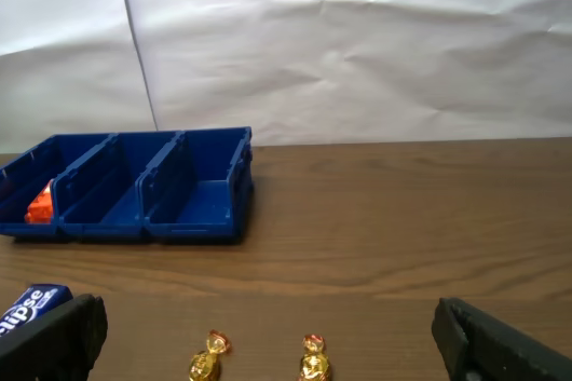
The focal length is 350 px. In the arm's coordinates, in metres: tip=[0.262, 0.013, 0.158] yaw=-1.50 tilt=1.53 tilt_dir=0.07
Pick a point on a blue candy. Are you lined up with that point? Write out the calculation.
Blue candy: at (23, 310)
Where the gripper would land if lowered vertically: below the picture
Gap right in the picture: about -0.226 m
Gap up in the picture: about 0.129 m
Picture right, in the arm's axes = (cos(yaw), sin(yaw)) = (cos(-1.50), sin(-1.50)) = (0.071, -0.997)
Picture up, in the arm's axes = (-sin(yaw), cos(yaw)) = (0.997, 0.071)
Move = gap right * picture right + gap up * picture up = -0.226 * (0.071, -0.997) + 0.129 * (0.997, 0.071) = (0.113, 0.234) m
Target = tip + move = (0.262, 0.013) + (0.113, 0.234) = (0.375, 0.247) m
Distance to move = sqrt(0.113^2 + 0.234^2) = 0.260 m
Lined up (within 0.02 m)? 0.260 >= 0.02, so no
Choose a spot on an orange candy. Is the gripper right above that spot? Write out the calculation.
Orange candy: at (38, 203)
Where the gripper would land if lowered vertically: below the picture
Gap right in the picture: about -0.298 m
Gap up in the picture: about 0.278 m
Picture right, in the arm's axes = (cos(yaw), sin(yaw)) = (cos(-1.50), sin(-1.50)) = (0.071, -0.997)
Picture up, in the arm's axes = (-sin(yaw), cos(yaw)) = (0.997, 0.071)
Move = gap right * picture right + gap up * picture up = -0.298 * (0.071, -0.997) + 0.278 * (0.997, 0.071) = (0.256, 0.317) m
Target = tip + move = (0.262, 0.013) + (0.256, 0.317) = (0.518, 0.330) m
Distance to move = sqrt(0.256^2 + 0.317^2) = 0.407 m
Lined up (within 0.02 m)? 0.407 >= 0.02, so no
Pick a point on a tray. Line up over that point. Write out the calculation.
Tray: at (200, 203)
Where the gripper would land if lowered vertically: below the picture
Gap right in the picture: about -0.117 m
Gap up in the picture: about 0.323 m
Picture right, in the arm's axes = (cos(yaw), sin(yaw)) = (cos(-1.50), sin(-1.50)) = (0.071, -0.997)
Picture up, in the arm's axes = (-sin(yaw), cos(yaw)) = (0.997, 0.071)
Move = gap right * picture right + gap up * picture up = -0.117 * (0.071, -0.997) + 0.323 * (0.997, 0.071) = (0.314, 0.140) m
Target = tip + move = (0.262, 0.013) + (0.314, 0.140) = (0.576, 0.153) m
Distance to move = sqrt(0.314^2 + 0.140^2) = 0.344 m
Lined up already (within 0.02 m)? 0.344 >= 0.02, so no
